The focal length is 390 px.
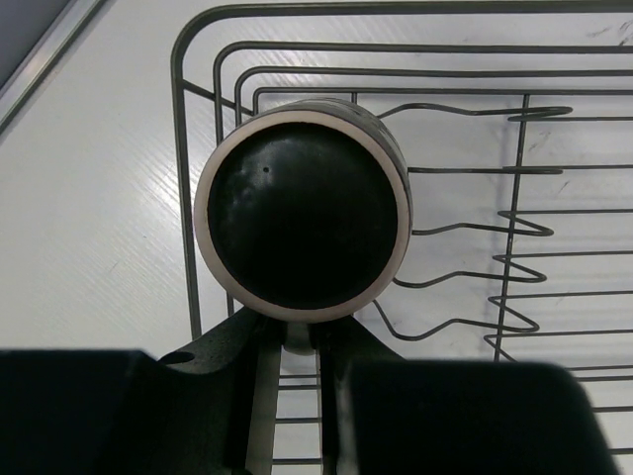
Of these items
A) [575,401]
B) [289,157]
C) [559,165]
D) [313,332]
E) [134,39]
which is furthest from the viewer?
[559,165]

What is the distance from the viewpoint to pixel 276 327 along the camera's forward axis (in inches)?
4.36

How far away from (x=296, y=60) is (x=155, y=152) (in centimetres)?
11.3

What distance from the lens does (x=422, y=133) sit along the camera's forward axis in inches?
10.37

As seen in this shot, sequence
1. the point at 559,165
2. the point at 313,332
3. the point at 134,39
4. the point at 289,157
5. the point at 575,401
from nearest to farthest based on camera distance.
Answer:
1. the point at 575,401
2. the point at 289,157
3. the point at 313,332
4. the point at 134,39
5. the point at 559,165

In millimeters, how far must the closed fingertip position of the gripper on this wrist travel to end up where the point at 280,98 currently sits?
154

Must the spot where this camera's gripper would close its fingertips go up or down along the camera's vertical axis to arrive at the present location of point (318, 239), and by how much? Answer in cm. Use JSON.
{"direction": "up", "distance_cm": 1.8}

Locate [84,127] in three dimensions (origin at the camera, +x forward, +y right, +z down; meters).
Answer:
(0.259, -0.156, -0.076)

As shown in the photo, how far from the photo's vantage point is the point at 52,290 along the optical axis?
28.7 centimetres

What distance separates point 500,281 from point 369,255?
0.794ft

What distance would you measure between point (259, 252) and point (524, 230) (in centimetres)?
25.4

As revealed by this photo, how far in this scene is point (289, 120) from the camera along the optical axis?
0.083m

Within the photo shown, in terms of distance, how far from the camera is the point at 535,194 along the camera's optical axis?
276 mm

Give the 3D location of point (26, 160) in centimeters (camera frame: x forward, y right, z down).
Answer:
(26.3, -19.9, -5.4)

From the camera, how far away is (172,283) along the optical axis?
28.8 centimetres

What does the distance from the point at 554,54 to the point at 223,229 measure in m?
0.269

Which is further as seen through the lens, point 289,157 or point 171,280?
point 171,280

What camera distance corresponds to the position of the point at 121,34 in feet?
0.804

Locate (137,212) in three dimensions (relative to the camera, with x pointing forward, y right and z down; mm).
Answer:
(274, -126, -20)

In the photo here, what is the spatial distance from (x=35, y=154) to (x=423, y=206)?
0.272 metres

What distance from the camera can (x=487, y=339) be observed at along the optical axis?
0.997 feet

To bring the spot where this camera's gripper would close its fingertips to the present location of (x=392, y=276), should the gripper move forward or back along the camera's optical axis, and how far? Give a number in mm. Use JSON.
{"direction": "back", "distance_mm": 58}

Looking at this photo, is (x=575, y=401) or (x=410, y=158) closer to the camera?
(x=575, y=401)

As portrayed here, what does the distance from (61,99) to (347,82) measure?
0.190 meters

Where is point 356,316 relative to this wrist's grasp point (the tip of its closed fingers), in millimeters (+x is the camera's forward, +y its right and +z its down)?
(148, 38, 41)

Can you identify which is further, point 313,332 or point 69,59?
point 69,59

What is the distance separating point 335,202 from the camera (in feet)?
0.288
